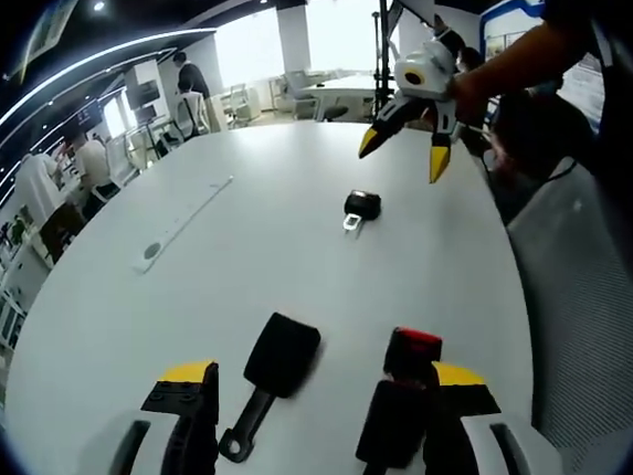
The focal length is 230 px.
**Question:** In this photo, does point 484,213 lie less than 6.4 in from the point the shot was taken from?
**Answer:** No

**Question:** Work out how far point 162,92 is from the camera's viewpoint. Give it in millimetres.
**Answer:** 2973 mm

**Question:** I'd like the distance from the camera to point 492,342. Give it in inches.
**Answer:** 7.2 in

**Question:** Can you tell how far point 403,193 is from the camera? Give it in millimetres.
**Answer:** 394 mm

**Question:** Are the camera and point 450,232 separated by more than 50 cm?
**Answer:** No

